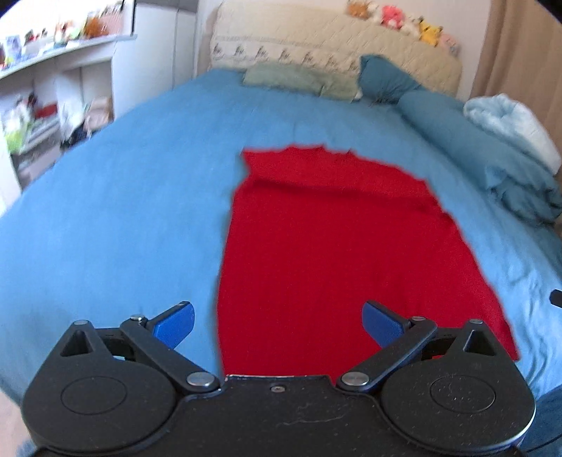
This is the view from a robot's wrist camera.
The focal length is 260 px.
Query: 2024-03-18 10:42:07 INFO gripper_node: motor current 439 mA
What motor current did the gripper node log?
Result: The gripper node logged a motor current of 439 mA.
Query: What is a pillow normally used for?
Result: Resting the head while sleeping
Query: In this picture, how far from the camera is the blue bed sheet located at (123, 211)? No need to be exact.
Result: around 35 cm
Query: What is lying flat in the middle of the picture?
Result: It is a red piece of cloth that looks like a garment.
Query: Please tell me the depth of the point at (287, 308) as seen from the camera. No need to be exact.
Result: around 28 cm
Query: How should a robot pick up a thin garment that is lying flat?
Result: Pinch an edge and lift gently
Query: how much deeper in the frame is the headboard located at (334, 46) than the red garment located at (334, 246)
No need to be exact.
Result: around 96 cm
